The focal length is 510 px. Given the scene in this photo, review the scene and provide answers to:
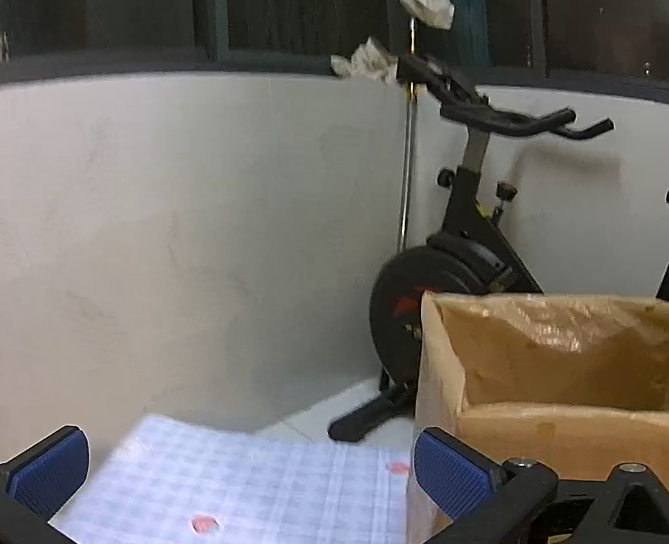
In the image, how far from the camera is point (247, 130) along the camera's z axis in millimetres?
1267

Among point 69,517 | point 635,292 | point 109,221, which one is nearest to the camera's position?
point 69,517

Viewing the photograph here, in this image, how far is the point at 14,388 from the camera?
3.184 ft

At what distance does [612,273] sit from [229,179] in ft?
3.60

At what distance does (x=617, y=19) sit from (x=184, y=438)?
61.07 inches

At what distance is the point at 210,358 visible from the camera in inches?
52.31

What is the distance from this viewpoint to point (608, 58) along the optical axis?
1.29 meters

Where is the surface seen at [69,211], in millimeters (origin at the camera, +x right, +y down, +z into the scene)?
(-564, -137, 1003)

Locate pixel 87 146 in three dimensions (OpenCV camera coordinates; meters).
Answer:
(-0.524, -0.279, 1.005)

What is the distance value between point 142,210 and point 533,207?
43.73 inches

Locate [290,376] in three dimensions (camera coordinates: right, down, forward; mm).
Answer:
(-130, 316, 1543)

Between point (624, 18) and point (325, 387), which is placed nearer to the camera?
point (624, 18)

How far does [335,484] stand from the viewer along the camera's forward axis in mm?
575

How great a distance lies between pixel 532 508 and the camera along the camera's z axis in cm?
7.6

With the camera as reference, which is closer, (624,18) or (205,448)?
(205,448)

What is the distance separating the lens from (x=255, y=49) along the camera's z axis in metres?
1.36

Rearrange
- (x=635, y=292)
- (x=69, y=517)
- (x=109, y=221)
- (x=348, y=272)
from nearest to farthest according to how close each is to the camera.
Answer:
(x=69, y=517) < (x=109, y=221) < (x=635, y=292) < (x=348, y=272)

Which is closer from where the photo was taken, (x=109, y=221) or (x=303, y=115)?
(x=109, y=221)

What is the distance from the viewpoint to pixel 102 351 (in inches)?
43.74

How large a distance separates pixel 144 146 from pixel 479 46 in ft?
3.84

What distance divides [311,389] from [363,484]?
1.05 metres

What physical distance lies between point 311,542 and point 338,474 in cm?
11.8

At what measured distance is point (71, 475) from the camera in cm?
10.6
